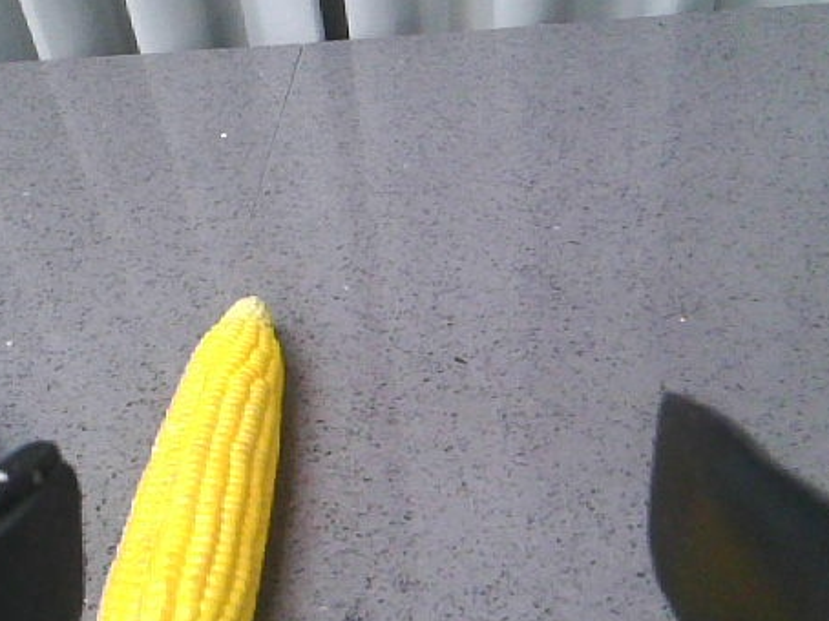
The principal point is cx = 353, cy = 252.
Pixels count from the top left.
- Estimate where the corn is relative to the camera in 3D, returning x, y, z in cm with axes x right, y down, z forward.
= (-5.3, 8.8, 31.6)
